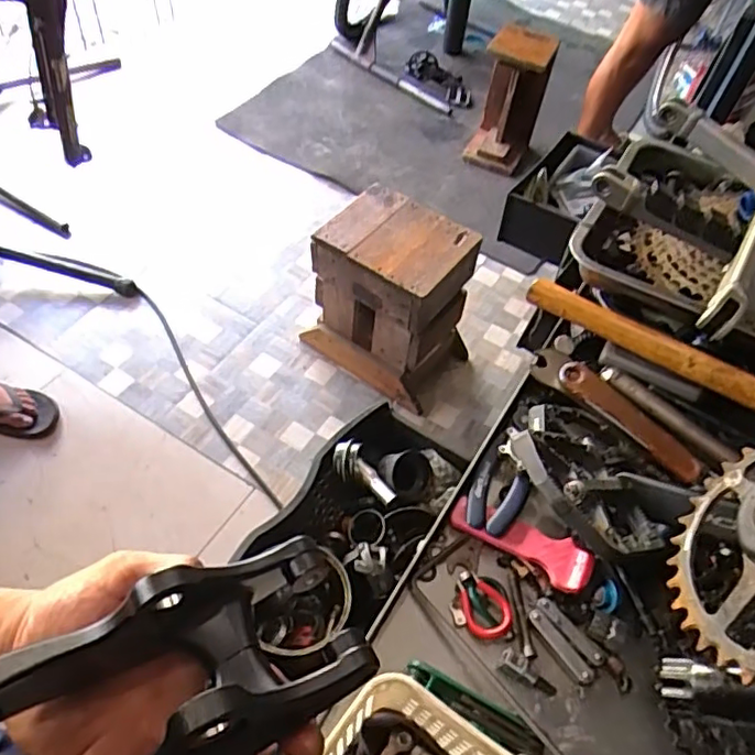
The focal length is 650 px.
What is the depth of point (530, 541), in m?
0.53
